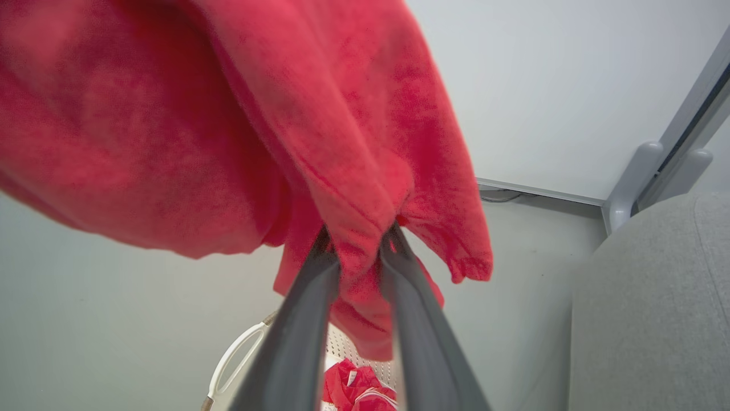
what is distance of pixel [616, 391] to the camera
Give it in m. 0.255 metres.
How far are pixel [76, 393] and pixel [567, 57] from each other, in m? 1.154 metres.
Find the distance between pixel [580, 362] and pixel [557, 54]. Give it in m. 0.491 metres.
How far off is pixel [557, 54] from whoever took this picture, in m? 0.479 metres.
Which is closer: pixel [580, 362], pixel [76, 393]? Pixel [580, 362].
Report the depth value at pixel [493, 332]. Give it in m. 0.529 metres.
